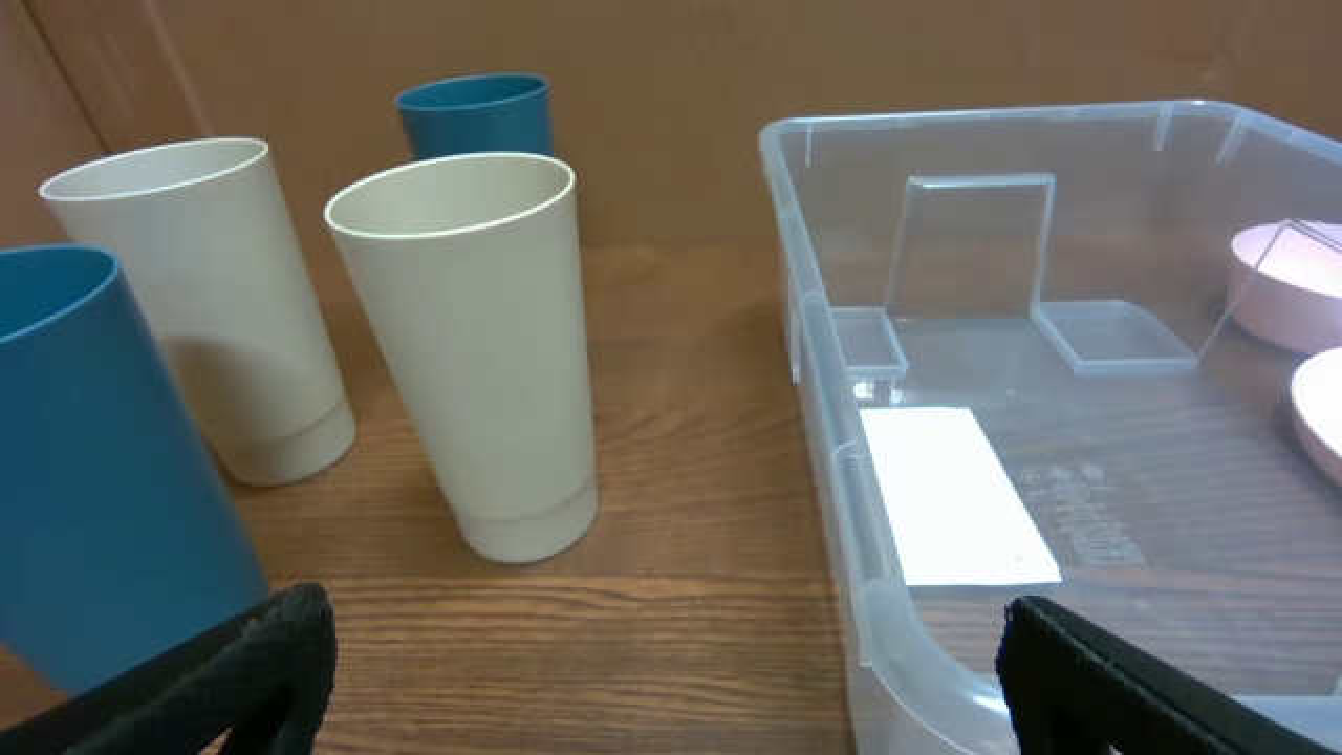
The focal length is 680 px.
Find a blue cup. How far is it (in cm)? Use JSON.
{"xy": [477, 114], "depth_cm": 37.0}
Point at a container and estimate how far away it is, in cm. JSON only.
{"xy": [1009, 254], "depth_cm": 43.4}
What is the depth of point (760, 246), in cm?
59.2
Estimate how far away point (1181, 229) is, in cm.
42.0
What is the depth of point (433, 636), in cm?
28.5
